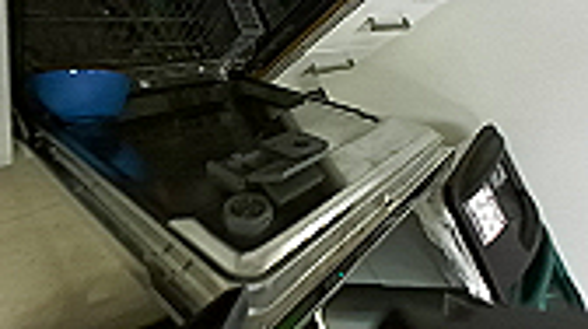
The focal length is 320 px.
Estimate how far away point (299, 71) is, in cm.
93.6
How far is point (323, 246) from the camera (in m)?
0.337
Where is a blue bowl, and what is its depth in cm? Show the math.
Pixel: (82, 96)
Edges: (78, 71), (78, 120)
Apparent size = 120 − 71 = 49 px
Physical size ≈ 9.0 cm
Distance = focal length × physical size ÷ apparent size = 320 × 9.0 ÷ 49 = 58.8 cm
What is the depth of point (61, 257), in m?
0.772
